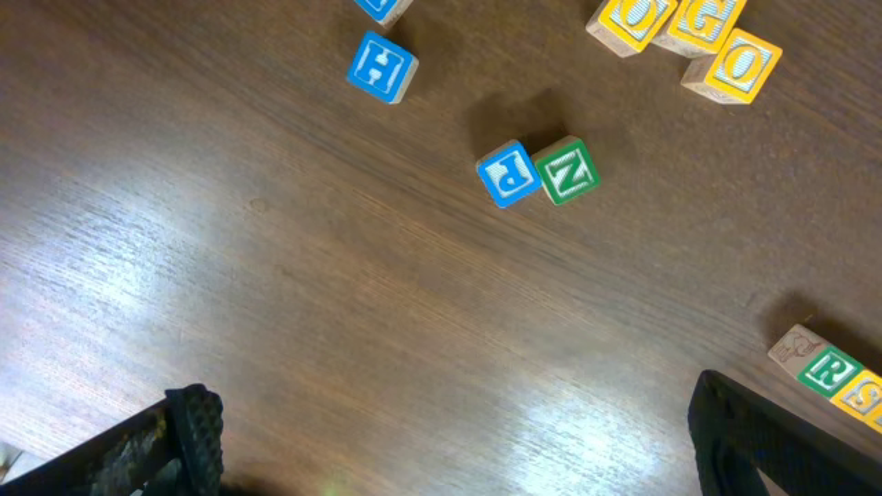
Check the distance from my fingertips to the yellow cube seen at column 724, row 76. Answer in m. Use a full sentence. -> Distance from the claw tips to the yellow cube seen at column 724, row 76 is estimated at 0.249 meters.
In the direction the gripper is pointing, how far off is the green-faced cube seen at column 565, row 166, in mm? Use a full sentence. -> The forward offset of the green-faced cube seen at column 565, row 166 from the gripper's fingertips along the tool axis is 188 millimeters.
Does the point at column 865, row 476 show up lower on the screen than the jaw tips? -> Yes.
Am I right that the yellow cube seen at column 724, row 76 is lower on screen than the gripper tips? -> No.
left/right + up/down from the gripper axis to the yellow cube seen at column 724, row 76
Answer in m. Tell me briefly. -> It's 0.155 meters right and 0.050 meters up.
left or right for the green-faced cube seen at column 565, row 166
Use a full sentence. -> Relative to my fingers, the green-faced cube seen at column 565, row 166 is on my right.
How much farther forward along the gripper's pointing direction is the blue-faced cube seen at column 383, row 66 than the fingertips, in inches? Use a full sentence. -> The approach depth from the fingertips to the blue-faced cube seen at column 383, row 66 is about 8.0 inches.
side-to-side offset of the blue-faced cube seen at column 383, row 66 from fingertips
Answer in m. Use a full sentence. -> The lateral move that lines the hand up with the blue-faced cube seen at column 383, row 66 is 0.033 meters left.
